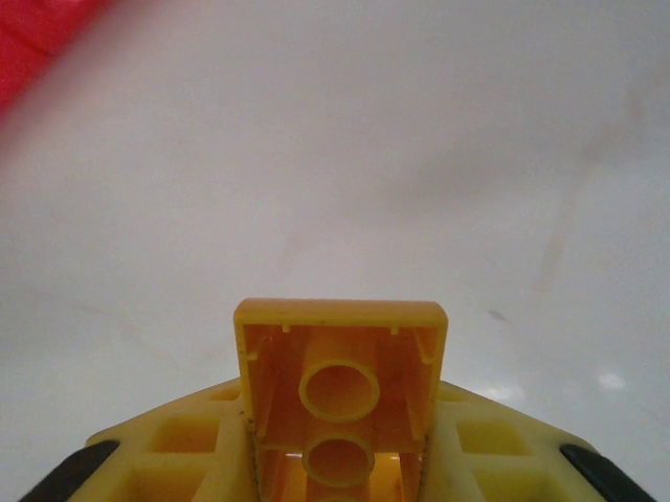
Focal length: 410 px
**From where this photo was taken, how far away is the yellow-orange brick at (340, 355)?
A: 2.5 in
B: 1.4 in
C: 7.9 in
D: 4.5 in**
A

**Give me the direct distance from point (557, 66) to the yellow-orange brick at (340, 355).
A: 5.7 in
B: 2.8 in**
A

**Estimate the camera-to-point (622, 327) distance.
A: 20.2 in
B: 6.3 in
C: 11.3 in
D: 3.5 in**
B

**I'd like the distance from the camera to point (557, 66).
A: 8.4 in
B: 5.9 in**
B

